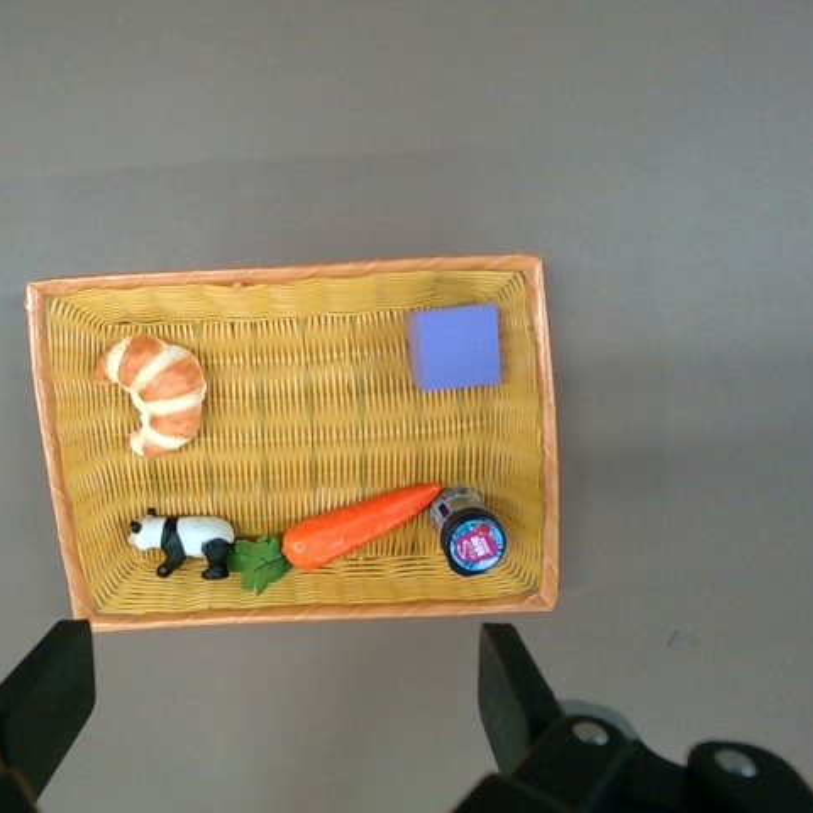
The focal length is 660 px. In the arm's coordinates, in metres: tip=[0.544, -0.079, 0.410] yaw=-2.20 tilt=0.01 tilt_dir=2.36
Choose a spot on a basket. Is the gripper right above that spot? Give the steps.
Basket: pixel (319, 422)
Going straight down, the gripper lands at: (317, 437)
Offset right in the picture: about 0.003 m
Offset up in the picture: about 0.013 m
Picture right, in the arm's axes = (cos(yaw), sin(yaw)) = (cos(-2.20), sin(-2.20)) = (-0.589, -0.808)
Picture up, in the arm's axes = (-sin(yaw), cos(yaw)) = (0.808, -0.589)
Move = offset right * picture right + offset up * picture up = 0.003 * (-0.589, -0.808) + 0.013 * (0.808, -0.589) = (0.009, -0.010) m
Goal = tip + move = (0.544, -0.079) + (0.009, -0.010) = (0.553, -0.089) m
Distance to move = sqrt(0.009^2 + (-0.010)^2) = 0.013 m
Lined up (within 0.02 m)? 0.013 < 0.02, so yes
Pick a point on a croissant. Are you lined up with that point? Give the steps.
Croissant: pixel (161, 376)
Going straight down, the gripper lands at: (317, 437)
Offset right in the picture: about -0.120 m
Offset up in the picture: about 0.058 m
Picture right, in the arm's axes = (cos(yaw), sin(yaw)) = (cos(-2.20), sin(-2.20)) = (-0.589, -0.808)
Picture up, in the arm's axes = (-sin(yaw), cos(yaw)) = (0.808, -0.589)
Move = offset right * picture right + offset up * picture up = -0.120 * (-0.589, -0.808) + 0.058 * (0.808, -0.589) = (0.118, 0.063) m
Goal = tip + move = (0.544, -0.079) + (0.118, 0.063) = (0.662, -0.016) m
Distance to move = sqrt(0.118^2 + 0.063^2) = 0.134 m
Lined up (within 0.02 m)? 0.134 >= 0.02, so no
